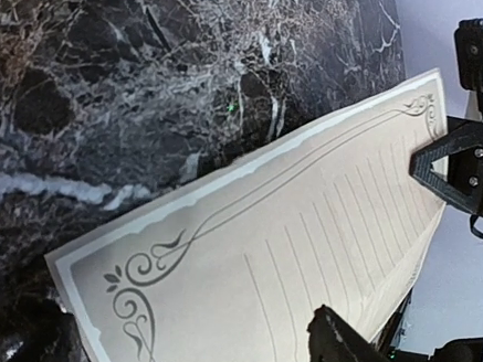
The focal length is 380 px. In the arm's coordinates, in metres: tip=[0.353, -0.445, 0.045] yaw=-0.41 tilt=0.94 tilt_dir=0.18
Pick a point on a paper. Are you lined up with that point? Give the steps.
Paper: at (192, 294)
Where the gripper would land if it went straight down: (133, 306)
Error right in the image ≈ 0.026 m
Error up in the image ≈ -0.003 m
Image right, in the arm's axes = (cos(yaw), sin(yaw)) = (cos(-0.41), sin(-0.41)) = (0.917, -0.399)
Image up, in the arm's axes = (-sin(yaw), cos(yaw)) = (0.399, 0.917)
Move = error right × image right + error up × image up = 0.026 × (0.917, -0.399) + (-0.003) × (0.399, 0.917) = (0.023, -0.013) m
New position = tip + move = (0.353, -0.445) + (0.023, -0.013) = (0.376, -0.458) m
Length of the move = √(0.023² + (-0.013)²) = 0.026 m
Lined up (within 0.02 m)? 0.026 ≥ 0.02, so no
